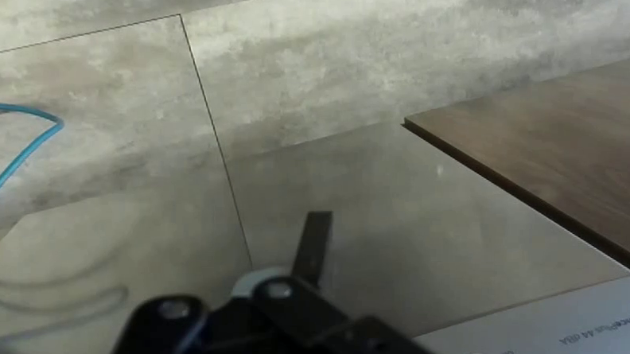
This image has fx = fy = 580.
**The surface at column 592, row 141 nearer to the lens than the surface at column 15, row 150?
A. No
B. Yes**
B

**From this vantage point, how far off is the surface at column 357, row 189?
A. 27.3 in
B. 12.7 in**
A

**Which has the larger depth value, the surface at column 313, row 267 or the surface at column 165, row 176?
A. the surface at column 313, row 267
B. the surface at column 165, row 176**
B

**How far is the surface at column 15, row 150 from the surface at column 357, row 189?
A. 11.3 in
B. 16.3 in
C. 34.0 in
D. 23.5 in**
D

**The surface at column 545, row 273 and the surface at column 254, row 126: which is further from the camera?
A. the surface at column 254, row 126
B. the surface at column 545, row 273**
A

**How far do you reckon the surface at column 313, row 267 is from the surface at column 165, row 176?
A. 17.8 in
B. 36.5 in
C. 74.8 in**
B

